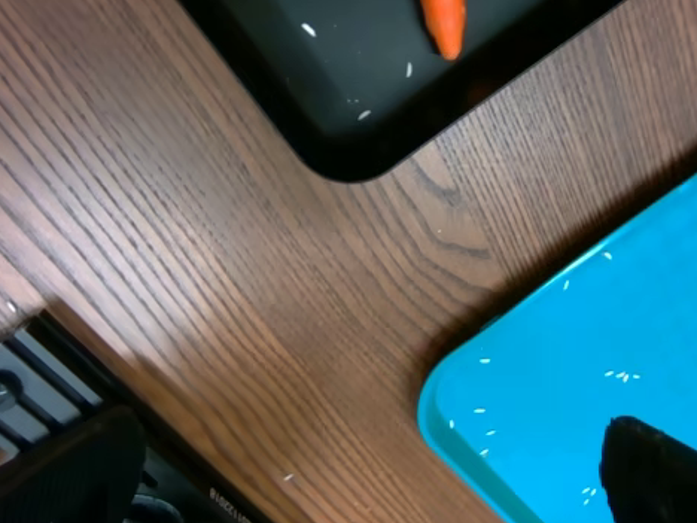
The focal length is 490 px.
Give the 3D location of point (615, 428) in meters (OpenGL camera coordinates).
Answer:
(0.051, -0.032, -0.088)

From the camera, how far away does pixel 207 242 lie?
0.238 metres

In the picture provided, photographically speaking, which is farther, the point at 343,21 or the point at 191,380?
the point at 191,380

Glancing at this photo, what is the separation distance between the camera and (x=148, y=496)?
0.265 m

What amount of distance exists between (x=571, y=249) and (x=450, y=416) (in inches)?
4.76

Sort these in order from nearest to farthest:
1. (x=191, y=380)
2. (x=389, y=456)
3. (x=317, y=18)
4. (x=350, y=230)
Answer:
(x=317, y=18)
(x=350, y=230)
(x=191, y=380)
(x=389, y=456)

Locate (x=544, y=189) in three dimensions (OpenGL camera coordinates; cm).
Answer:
(10.0, 3.6, -24.1)

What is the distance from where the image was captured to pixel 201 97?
0.212 meters

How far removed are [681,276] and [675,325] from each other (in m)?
0.033

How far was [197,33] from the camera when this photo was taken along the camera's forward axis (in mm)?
200

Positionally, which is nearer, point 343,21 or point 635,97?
point 343,21

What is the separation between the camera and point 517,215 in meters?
0.245

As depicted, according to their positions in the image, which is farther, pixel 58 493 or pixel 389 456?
pixel 389 456

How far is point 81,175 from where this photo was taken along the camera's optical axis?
22.1cm

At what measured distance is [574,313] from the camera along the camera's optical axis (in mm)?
268

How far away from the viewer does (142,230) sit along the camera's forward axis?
0.765ft

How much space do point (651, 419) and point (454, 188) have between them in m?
0.214

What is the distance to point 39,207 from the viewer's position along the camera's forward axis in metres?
0.225

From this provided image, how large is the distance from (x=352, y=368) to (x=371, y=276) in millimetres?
58

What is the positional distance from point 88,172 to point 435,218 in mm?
162

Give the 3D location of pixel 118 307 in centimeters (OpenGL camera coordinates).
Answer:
(-11.5, -2.3, -24.8)

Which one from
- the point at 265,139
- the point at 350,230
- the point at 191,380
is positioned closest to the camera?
the point at 265,139

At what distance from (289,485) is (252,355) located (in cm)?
10.0
